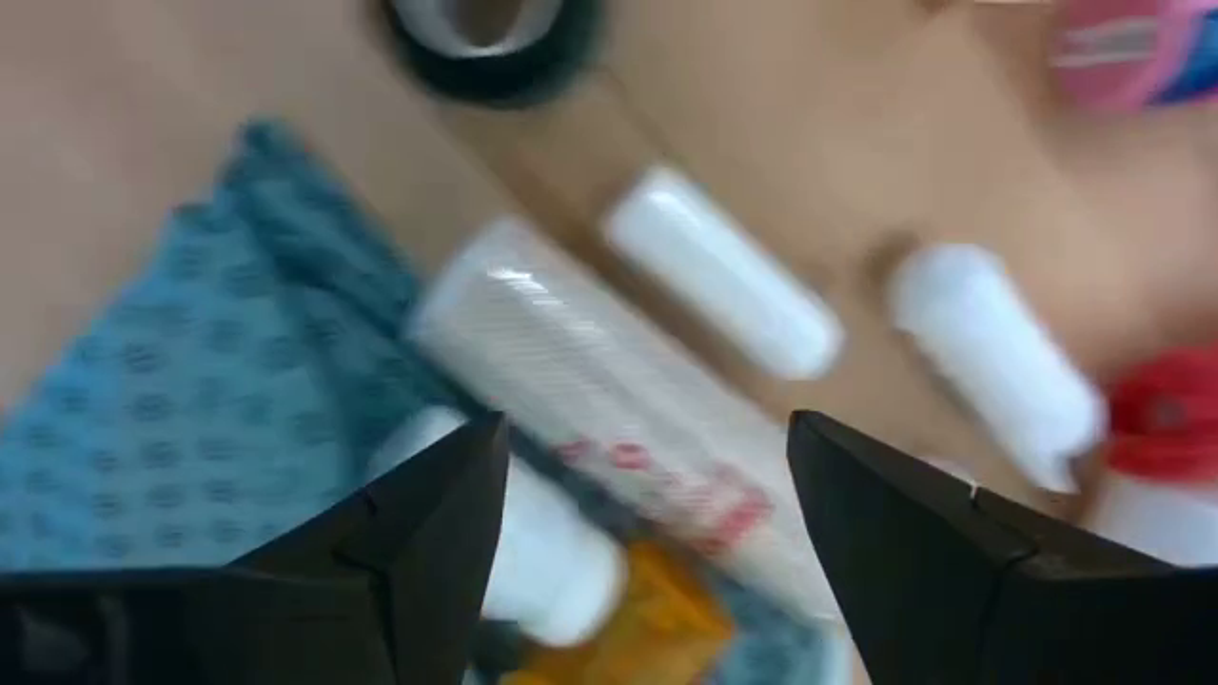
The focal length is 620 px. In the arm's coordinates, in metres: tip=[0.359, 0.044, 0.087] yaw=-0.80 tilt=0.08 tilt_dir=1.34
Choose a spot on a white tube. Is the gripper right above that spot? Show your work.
White tube: pixel (592, 411)
Going straight down, the gripper lands at: (655, 340)
Error right in the picture ≈ -0.017 m
Error up in the picture ≈ -0.017 m
Picture right, in the arm's axes = (cos(yaw), sin(yaw)) = (cos(-0.80), sin(-0.80)) = (0.697, -0.717)
Picture up, in the arm's axes = (-sin(yaw), cos(yaw)) = (0.717, 0.697)
Move = error right × picture right + error up × picture up = -0.017 × (0.697, -0.717) + (-0.017) × (0.717, 0.697) = (-0.024, 0.000) m
Target = tip + move = (0.359, 0.044) + (-0.024, 0.000) = (0.335, 0.044) m
Length of the move = √((-0.024)² + 0.000²) = 0.024 m
Lined up (within 0.02 m)? 0.024 ≥ 0.02, so no
